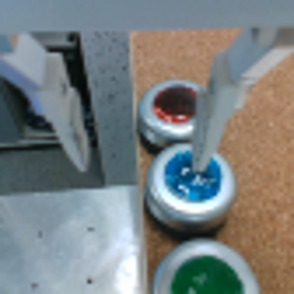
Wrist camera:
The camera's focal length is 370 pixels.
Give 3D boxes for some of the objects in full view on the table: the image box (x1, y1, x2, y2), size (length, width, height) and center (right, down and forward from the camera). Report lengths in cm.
blue and silver jar: [144, 144, 238, 234]; [6.2, 6.0, 4.4]; [3.2, 3.7, 28.0] cm

